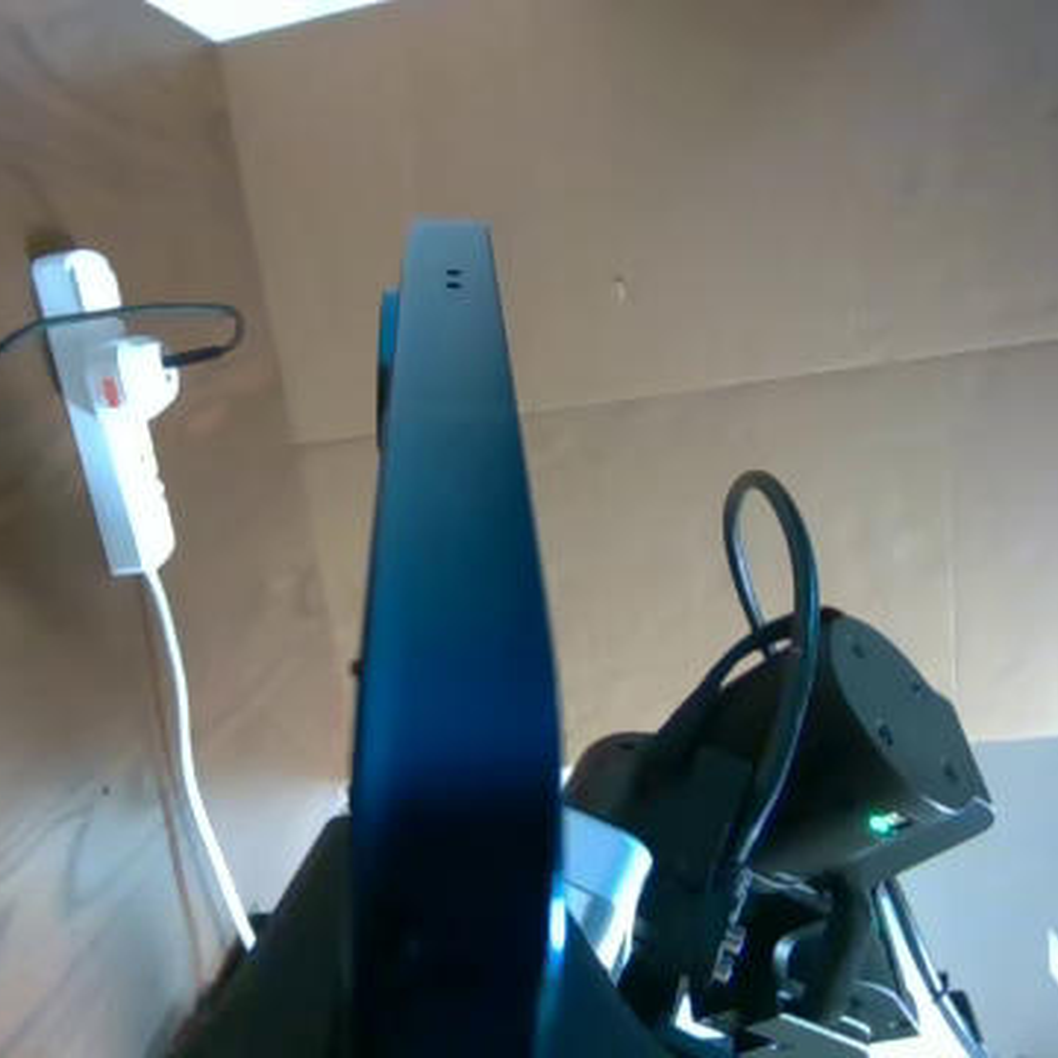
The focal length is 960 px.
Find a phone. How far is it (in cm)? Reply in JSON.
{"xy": [454, 559], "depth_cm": 7.4}
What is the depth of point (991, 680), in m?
0.955
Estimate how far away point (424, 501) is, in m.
0.080
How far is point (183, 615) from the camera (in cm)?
72.2
